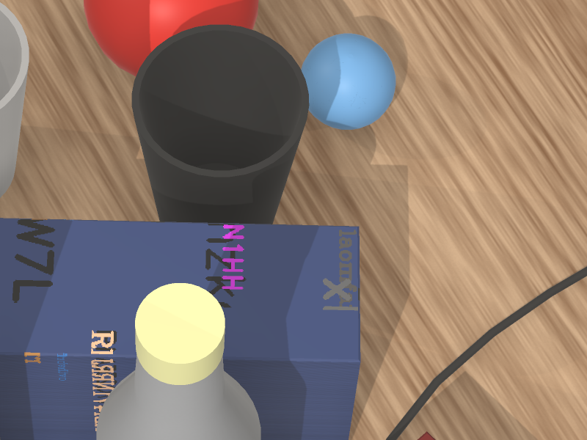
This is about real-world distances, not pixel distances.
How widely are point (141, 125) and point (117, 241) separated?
5.2 centimetres

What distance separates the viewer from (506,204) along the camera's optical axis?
1.165 meters

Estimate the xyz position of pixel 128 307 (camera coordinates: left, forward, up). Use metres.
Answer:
(0.065, 1.030, -0.034)

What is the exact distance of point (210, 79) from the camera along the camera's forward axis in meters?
1.114

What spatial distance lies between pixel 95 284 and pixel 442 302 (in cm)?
17.8

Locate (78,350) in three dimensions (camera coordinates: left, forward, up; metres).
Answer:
(0.084, 1.020, -0.051)

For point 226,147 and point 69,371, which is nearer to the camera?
point 69,371

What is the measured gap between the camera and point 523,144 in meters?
1.180

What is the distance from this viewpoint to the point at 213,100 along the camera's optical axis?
1.126 m

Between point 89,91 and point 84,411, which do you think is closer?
point 84,411

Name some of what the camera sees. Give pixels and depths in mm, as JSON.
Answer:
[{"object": "cup", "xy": [219, 124], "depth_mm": 1140}]

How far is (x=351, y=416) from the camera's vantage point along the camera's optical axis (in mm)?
1070

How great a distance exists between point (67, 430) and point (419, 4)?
27.3 centimetres

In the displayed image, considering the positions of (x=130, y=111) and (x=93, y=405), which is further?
(x=130, y=111)

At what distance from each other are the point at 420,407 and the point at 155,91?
0.573ft

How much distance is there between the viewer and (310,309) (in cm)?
103.3

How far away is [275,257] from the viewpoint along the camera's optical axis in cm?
104.3

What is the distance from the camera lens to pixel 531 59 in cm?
120.1
